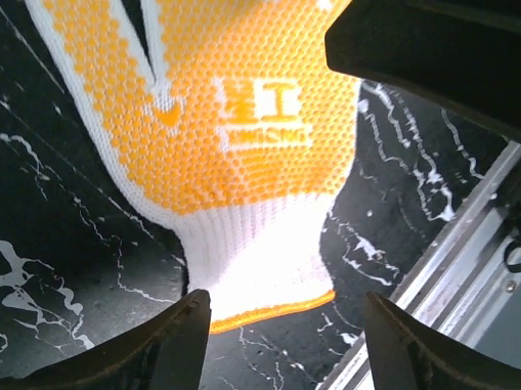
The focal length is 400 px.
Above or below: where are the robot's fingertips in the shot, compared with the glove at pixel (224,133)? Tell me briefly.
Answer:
The robot's fingertips appear below the glove at pixel (224,133) in the shot.
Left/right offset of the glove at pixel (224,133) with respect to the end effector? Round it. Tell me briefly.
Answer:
3 centimeters to the left to line up with the glove at pixel (224,133).
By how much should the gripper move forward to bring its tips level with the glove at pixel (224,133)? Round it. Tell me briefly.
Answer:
7 centimeters more.
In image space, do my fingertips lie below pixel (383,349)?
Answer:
No.
